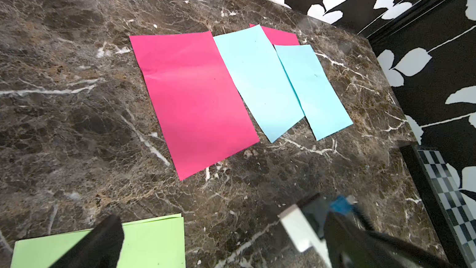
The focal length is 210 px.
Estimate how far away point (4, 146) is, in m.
0.20
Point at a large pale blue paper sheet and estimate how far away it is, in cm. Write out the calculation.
Location: (246, 48)
Endpoints: (237, 31), (285, 131)
Apparent span = √((285 - 237)² + (131 - 31)²) = 111 px
Real span ≈ 21.2 cm
Distance from the camera = focal length · real span / apparent span = 210 · 21.2 / 111 = 40.1 cm
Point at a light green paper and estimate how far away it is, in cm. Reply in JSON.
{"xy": [151, 263], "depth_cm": 21.4}
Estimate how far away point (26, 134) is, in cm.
21.0
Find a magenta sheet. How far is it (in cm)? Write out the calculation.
Location: (206, 125)
Endpoints: (173, 34), (219, 160)
Apparent span = √((219 - 173)² + (160 - 34)²) = 134 px
Real span ≈ 20.6 cm
Distance from the camera = focal length · real span / apparent span = 210 · 20.6 / 134 = 32.3 cm
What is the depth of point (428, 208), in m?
0.48
